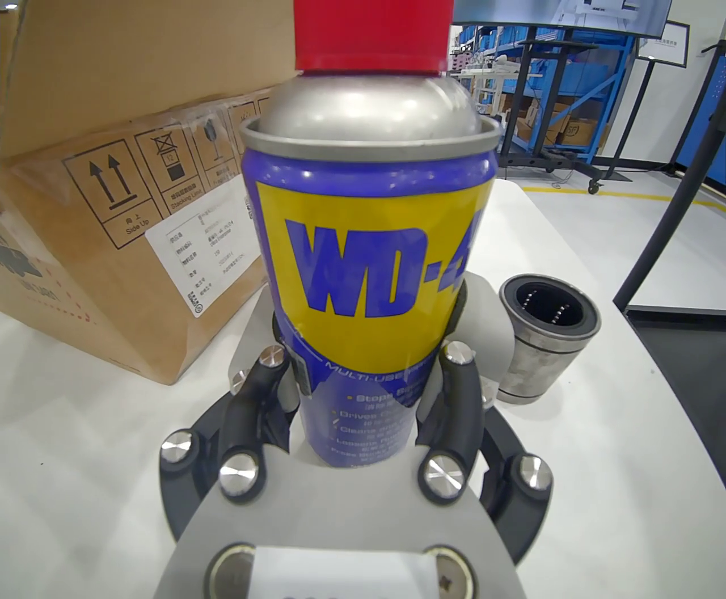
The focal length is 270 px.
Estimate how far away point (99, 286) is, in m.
0.141
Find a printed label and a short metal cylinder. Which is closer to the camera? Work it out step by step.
Printed label: pixel (207, 253), depth: about 20.6 cm
Short metal cylinder: pixel (548, 336), depth: about 13.5 cm
Comparison: 13.5 < 20.6
Answer: short metal cylinder
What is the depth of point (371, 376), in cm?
8.3
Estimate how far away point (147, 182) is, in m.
0.151
